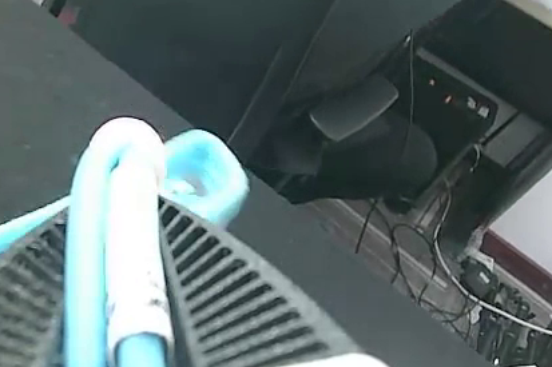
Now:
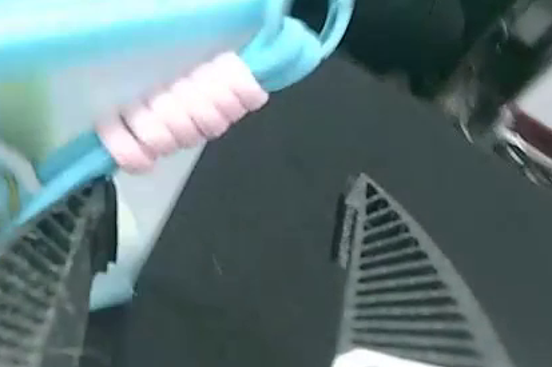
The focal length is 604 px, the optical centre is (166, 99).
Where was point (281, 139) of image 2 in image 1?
hidden
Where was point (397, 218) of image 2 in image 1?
on the gripper
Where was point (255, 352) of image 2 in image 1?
out of view
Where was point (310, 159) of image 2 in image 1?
hidden
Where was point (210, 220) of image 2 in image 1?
out of view
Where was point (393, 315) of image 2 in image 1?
on the gripper
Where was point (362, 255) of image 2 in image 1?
on the gripper
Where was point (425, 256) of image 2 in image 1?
on the gripper
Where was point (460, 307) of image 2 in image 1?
on the gripper
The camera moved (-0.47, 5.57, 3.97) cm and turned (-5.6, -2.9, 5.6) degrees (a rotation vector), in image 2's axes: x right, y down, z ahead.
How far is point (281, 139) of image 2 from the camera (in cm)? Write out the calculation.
In image 1: hidden, so can't triangulate
Depth by eye ≈ 39.2 cm
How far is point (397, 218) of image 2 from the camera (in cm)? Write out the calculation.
In image 1: it moves with the camera, so can't triangulate
Depth by eye ≈ 11.9 cm
